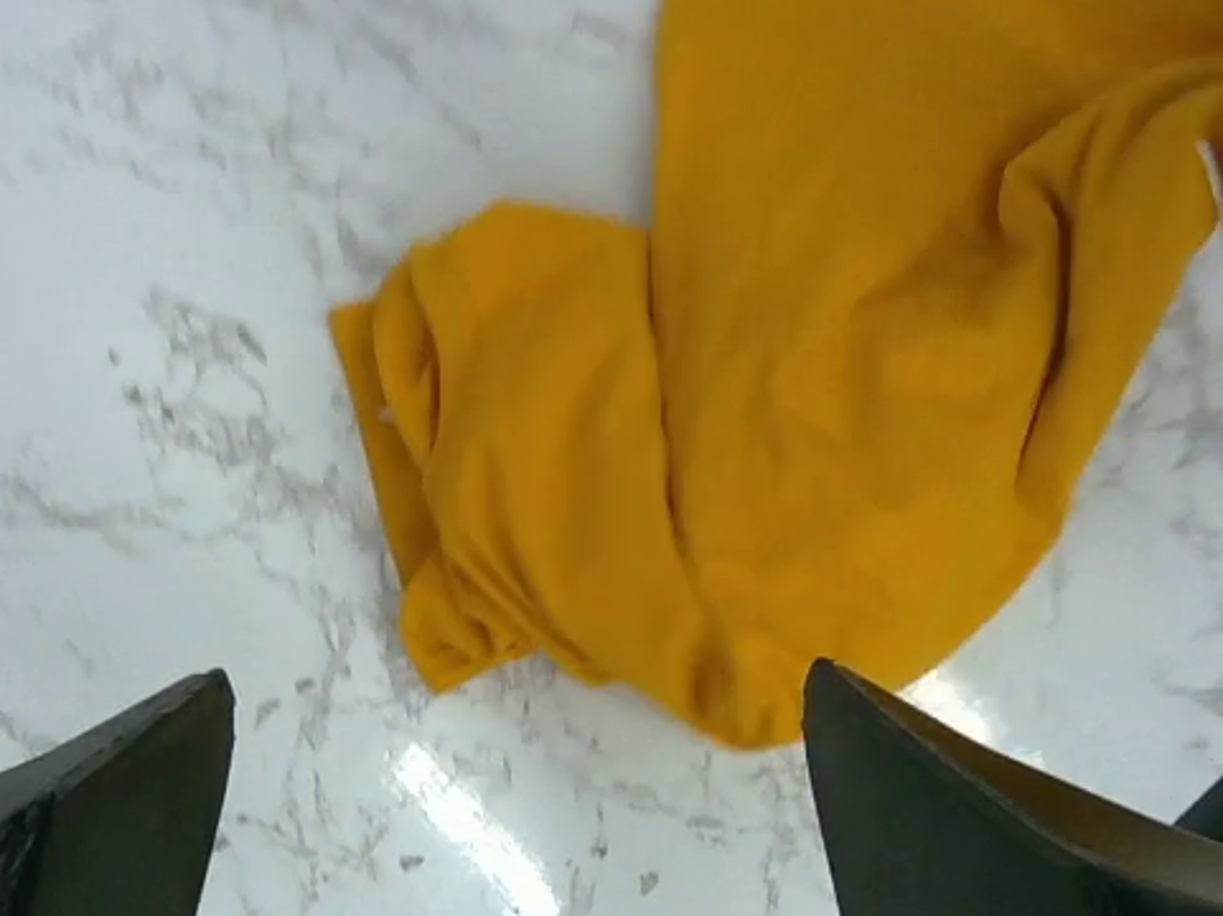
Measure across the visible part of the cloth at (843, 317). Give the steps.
Physical span ≈ 24.3 cm
Edges: (659, 119), (1051, 539)
Apparent span = √((1051 − 659)² + (539 − 119)²) = 575 px
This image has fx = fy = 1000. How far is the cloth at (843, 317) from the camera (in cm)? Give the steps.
Distance = focal length × physical span / apparent span = 1000 × 24.3 / 575 = 42.3 cm
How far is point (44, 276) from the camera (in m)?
0.445
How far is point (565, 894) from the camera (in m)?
0.436
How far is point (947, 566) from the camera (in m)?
0.394
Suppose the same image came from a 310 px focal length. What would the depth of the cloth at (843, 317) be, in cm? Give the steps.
Distance = focal length × physical span / apparent span = 310 × 24.3 / 575 = 13.1 cm
